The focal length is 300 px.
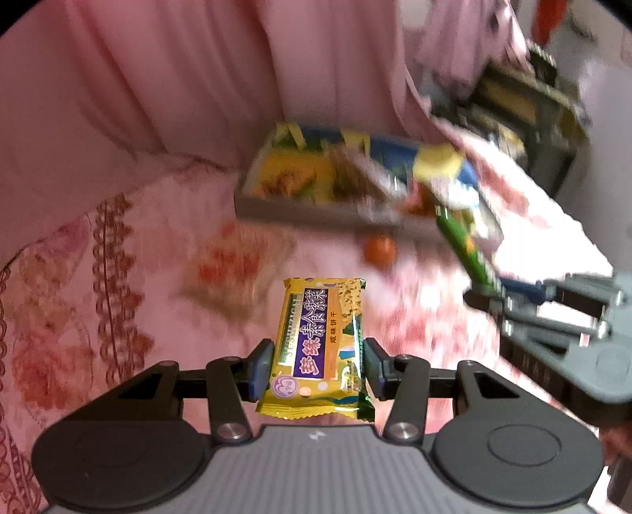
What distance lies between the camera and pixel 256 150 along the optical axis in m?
0.419

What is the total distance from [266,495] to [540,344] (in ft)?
0.438

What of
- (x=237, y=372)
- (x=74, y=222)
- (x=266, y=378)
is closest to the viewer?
(x=237, y=372)

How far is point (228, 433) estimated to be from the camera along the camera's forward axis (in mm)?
58

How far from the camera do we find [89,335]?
19.4 centimetres

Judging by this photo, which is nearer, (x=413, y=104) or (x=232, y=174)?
(x=232, y=174)

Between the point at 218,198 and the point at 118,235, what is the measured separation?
136mm

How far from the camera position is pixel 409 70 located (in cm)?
66.8

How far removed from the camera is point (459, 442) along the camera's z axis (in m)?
0.051

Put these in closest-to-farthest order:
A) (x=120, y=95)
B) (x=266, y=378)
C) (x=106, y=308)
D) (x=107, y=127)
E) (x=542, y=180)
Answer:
(x=266, y=378) → (x=106, y=308) → (x=120, y=95) → (x=107, y=127) → (x=542, y=180)

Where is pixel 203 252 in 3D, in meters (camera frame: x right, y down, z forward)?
(-0.108, -0.021, 0.261)

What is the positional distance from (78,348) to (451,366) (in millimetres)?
340

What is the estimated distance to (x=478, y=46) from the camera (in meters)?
0.570

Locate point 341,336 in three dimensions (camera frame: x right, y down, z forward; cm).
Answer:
(1.1, 3.0, 14.2)

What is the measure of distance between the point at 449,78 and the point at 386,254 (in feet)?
2.506

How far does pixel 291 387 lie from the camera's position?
0.401 ft

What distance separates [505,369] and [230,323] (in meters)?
0.281

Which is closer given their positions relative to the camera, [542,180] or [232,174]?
[232,174]

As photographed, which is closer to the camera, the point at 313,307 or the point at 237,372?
the point at 237,372

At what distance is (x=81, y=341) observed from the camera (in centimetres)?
18.8

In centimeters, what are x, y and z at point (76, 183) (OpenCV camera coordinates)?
(-34.1, -12.9, 29.2)

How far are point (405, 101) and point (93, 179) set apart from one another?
56.0cm

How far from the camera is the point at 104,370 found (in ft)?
0.588
